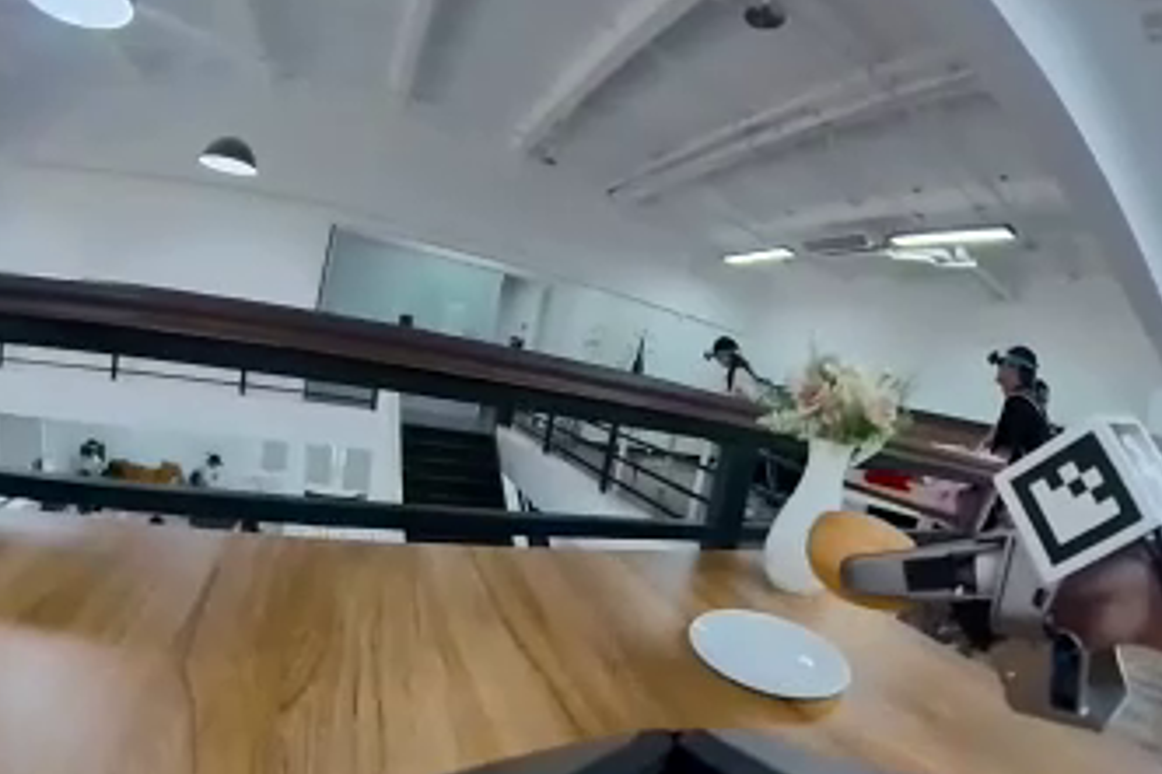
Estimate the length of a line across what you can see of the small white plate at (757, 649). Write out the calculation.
True size ≈ 15.6 cm
Edge pixels: (690, 627), (849, 680)
Size in the image = √((849 - 690)² + (680 - 627)²) = 168 px
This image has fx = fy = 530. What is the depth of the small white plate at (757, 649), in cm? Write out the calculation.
Depth = focal length · true size / size in the image = 530 · 15.6 / 168 = 49.2 cm
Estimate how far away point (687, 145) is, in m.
4.460
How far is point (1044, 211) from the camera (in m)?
3.455
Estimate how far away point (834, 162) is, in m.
4.059
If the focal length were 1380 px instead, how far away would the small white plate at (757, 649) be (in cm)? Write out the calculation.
Depth = focal length · true size / size in the image = 1380 · 15.6 / 168 = 128.1 cm
